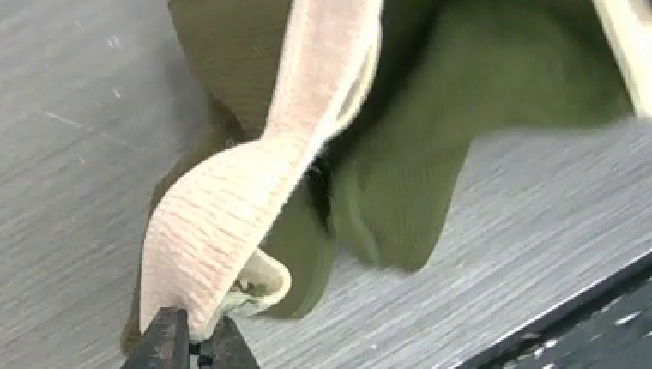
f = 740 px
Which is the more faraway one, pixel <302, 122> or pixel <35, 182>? pixel <35, 182>
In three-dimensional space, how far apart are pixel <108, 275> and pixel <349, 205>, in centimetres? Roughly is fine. 11
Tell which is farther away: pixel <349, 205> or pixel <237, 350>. pixel <349, 205>
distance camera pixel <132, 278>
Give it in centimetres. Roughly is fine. 30
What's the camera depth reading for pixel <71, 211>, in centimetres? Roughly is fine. 30
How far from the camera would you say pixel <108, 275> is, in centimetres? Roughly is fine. 30
